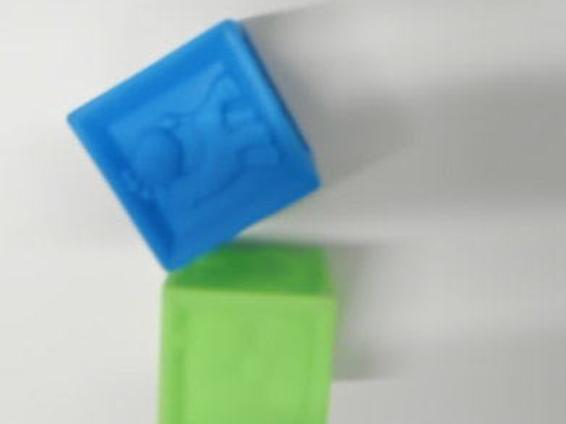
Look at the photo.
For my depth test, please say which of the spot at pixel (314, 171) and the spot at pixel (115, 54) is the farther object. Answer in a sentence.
The spot at pixel (115, 54), it's more distant.

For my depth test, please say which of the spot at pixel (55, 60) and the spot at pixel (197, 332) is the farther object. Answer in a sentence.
The spot at pixel (55, 60), it's more distant.

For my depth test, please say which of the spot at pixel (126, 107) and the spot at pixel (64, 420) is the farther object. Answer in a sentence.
The spot at pixel (64, 420), it's more distant.

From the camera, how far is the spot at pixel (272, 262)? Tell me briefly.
Approximately 252 millimeters.

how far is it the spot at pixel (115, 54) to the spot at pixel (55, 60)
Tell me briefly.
About 20 millimeters, straight-line.

